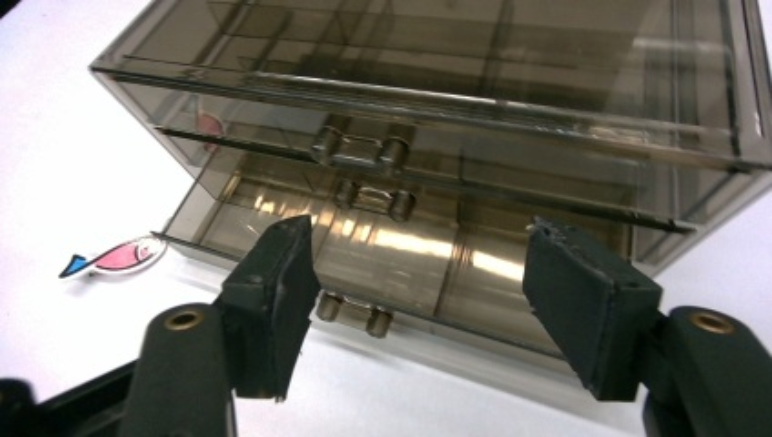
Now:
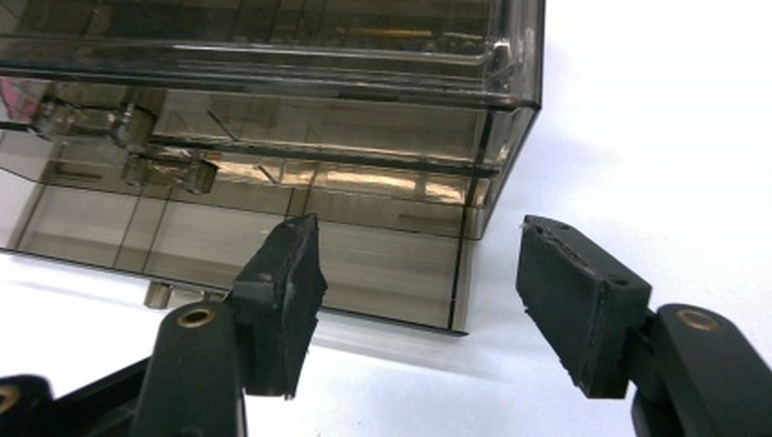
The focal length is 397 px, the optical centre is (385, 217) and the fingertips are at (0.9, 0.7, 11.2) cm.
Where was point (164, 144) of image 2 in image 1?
[406, 174]
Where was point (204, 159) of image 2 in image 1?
[415, 192]
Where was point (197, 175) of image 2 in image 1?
[404, 205]
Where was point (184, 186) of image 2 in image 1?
[387, 213]
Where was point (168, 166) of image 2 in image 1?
[371, 196]
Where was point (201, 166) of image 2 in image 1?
[407, 198]
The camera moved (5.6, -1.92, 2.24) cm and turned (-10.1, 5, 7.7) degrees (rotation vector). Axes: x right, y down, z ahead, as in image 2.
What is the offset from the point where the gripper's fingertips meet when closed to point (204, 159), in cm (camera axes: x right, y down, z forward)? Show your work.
Match in image 1: (415, 192)
Lens distortion: small
Corrected for the turn = (415, 192) rotated by (10.1, -5, -7.7) degrees = (372, 119)
Disparity in x = 372 - 204 = 168 px
Pixels from centre = 372 - 385 = -13 px
Depth = (focal length * move right - pixels from centre * move ahead) / disparity = (397 * 5.6 - (-13) * 2.24) / 168 = (2223.2 - (-29.12)) / 168 = 2252.32 / 168 = 13.4 cm
Right of the camera = (x - centre x) * depth / focal length = (204 - 385) * 13.4 / 397 = -6.1 cm
Down from the camera = (y - centre y) * depth / focal length = (159 - 217) * 13.4 / 397 = -2.0 cm
From the fingertips = (right, down, depth) - fingertips = (-6.1, -2.0, 13.4) - (0.9, 0.7, 11.2) = (-7.0, -2.7, 2.2) cm
Would closing now pinch that exact spot? no
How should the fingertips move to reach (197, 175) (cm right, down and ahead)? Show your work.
Match in image 1: (404, 205)
Lens distortion: small
Corrected for the turn = (404, 205) rotated by (10.1, -5, -7.7) degrees = (363, 134)
Disparity in x = 363 - 197 = 166 px
Pixels from centre = 363 - 385 = -22 px
Depth = (focal length * move right - pixels from centre * move ahead) / disparity = (397 * 5.6 - (-22) * 2.24) / 166 = (2223.2 - (-49.28)) / 166 = 2272.48 / 166 = 13.7 cm
Right of the camera = (x - centre x) * depth / focal length = (197 - 385) * 13.7 / 397 = -6.5 cm
Down from the camera = (y - centre y) * depth / focal length = (175 - 217) * 13.7 / 397 = -1.4 cm
From the fingertips = (right, down, depth) - fingertips = (-6.5, -1.4, 13.7) - (0.9, 0.7, 11.2) = (-7.4, -2.1, 2.5) cm
Would closing now pinch that exact spot? no
